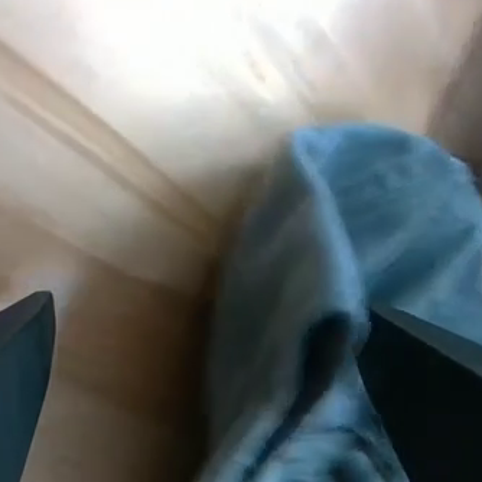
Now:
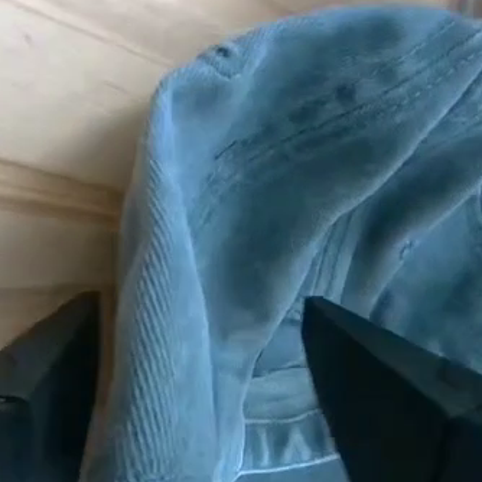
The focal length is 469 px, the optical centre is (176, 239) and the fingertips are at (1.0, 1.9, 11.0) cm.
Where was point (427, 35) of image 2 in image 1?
[426, 155]
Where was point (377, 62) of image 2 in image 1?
[398, 163]
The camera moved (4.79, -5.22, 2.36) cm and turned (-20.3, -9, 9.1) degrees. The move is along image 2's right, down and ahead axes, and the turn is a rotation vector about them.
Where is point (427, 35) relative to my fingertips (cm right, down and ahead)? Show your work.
Match in image 1: (426, 155)
Lens distortion: small
Corrected for the turn = (426, 155) rotated by (20.3, 9, -9.1) degrees = (549, -120)
Shift in y = -120 - 35 = -155 px
Pixels from centre = -120 - 239 = -359 px
Depth = (focal length × move down - pixels from centre × move ahead) / shift = (469 × (-5.22) - (-359) × 2.36) / (-155) = (-2448.18 - (-847.24)) / (-155) = -1600.94 / (-155) = 10.3 cm
Right of the camera = (x - centre x) × depth / focal length = (427 - 176) × 10.3 / 469 = 5.5 cm
Down from the camera = (y - centre y) × depth / focal length = (35 - 239) × 10.3 / 469 = -4.5 cm
From the fingertips = (right, down, depth) - fingertips = (5.5, -4.5, 10.3) - (1.0, 1.9, 11.0) = (4.5, -6.4, -0.7) cm
Would the fingertips close on that exact spot? no
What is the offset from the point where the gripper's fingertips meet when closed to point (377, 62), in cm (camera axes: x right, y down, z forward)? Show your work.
Match in image 1: (398, 163)
Lens distortion: small
Corrected for the turn = (398, 163) rotated by (20.3, 9, -9.1) degrees = (508, -99)
Shift in y = -99 - 62 = -161 px
Pixels from centre = -99 - 239 = -338 px
Depth = (focal length × move down - pixels from centre × move ahead) / shift = (469 × (-5.22) - (-338) × 2.36) / (-161) = (-2448.18 - (-797.68)) / (-161) = -1650.5 / (-161) = 10.3 cm
Right of the camera = (x - centre x) × depth / focal length = (377 - 176) × 10.3 / 469 = 4.4 cm
Down from the camera = (y - centre y) × depth / focal length = (62 - 239) × 10.3 / 469 = -3.9 cm
From the fingertips = (right, down, depth) - fingertips = (4.4, -3.9, 10.3) - (1.0, 1.9, 11.0) = (3.4, -5.8, -0.7) cm
Would the fingertips close on that exact spot? no
